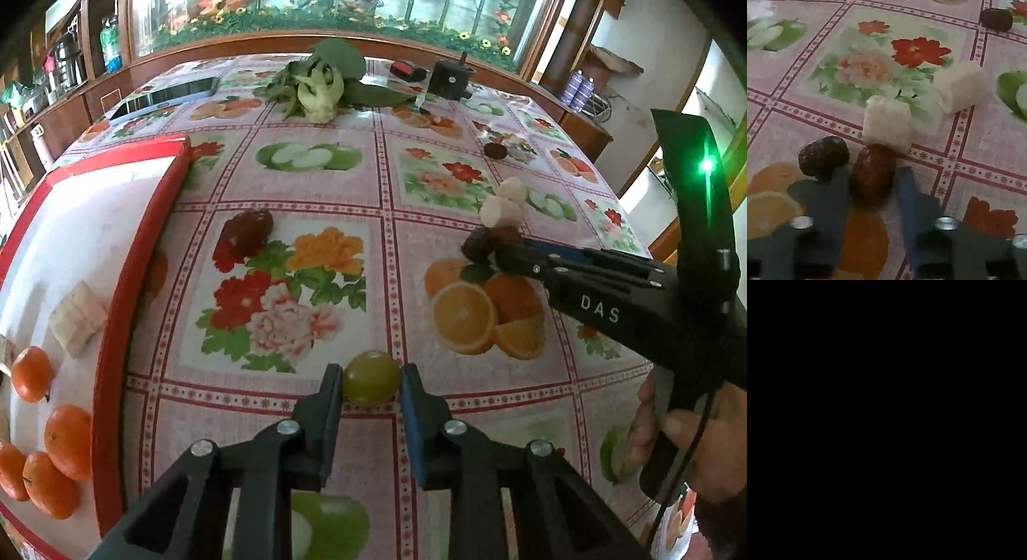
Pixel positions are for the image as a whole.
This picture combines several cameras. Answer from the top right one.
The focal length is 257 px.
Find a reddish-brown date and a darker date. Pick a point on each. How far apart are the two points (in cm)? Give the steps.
Reddish-brown date: at (874, 174), depth ~ 11.7 cm
Darker date: at (823, 155), depth ~ 12.5 cm
Difference across the image ~ 2.6 cm
Depth difference = 12.5 - 11.7 = 0.8 cm
Straight-line distance = sqrt(difference across the image**2 + depth difference**2) = sqrt(2.6**2 + 0.8**2) = 2.7 cm
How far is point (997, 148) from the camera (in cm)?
13.0
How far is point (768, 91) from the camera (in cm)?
17.5
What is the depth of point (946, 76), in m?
0.137
